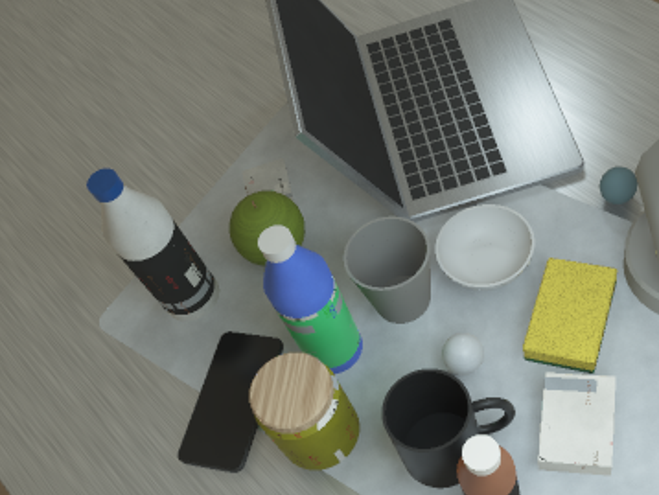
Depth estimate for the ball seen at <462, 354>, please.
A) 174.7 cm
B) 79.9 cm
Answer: B
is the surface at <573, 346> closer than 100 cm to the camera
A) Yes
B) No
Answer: A
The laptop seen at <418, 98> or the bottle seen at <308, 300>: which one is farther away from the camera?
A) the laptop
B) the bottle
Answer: A
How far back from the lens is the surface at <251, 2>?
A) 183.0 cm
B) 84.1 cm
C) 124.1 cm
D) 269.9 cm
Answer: C
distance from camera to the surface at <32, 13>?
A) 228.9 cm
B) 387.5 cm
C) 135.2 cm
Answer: C
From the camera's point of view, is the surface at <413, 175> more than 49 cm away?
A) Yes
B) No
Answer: A
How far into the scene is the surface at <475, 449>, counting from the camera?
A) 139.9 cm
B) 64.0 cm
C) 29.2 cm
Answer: B
